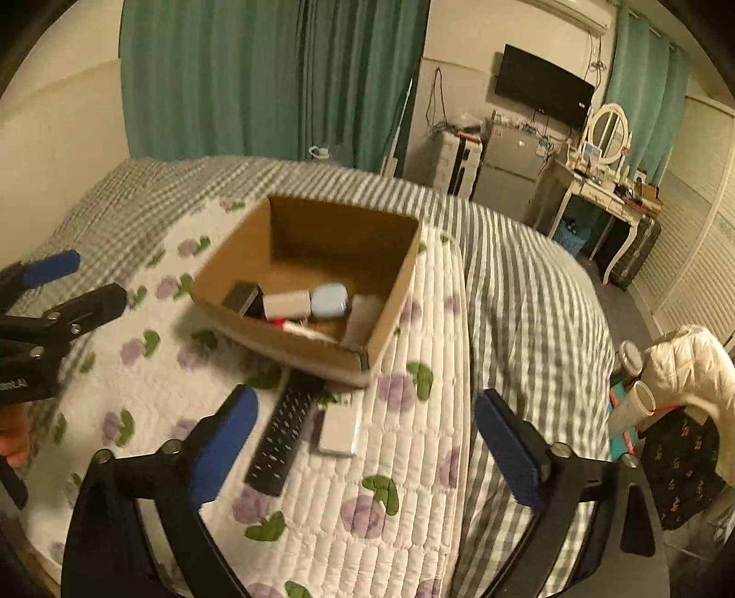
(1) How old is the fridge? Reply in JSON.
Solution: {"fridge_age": null, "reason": "can't tell from the photo"}
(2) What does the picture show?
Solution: A bedroom seen past gripper jaws, with an open cardboard box of small items and a black remote on a bed with a flowered quilt.
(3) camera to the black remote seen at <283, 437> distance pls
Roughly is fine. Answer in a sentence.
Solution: From the look of it, the black remote seen at <283, 437> is 11 inches from the camera.
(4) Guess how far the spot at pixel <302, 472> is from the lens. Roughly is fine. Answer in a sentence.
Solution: The spot at pixel <302, 472> sits 10 inches from the camera.
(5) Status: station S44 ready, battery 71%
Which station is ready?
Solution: Station S44 is ready.
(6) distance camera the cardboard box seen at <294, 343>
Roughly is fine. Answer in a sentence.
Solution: From where the picture was taken, the cardboard box seen at <294, 343> is about 10 inches away.
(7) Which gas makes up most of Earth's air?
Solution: Nitrogen
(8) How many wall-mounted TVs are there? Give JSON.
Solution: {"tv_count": 1}
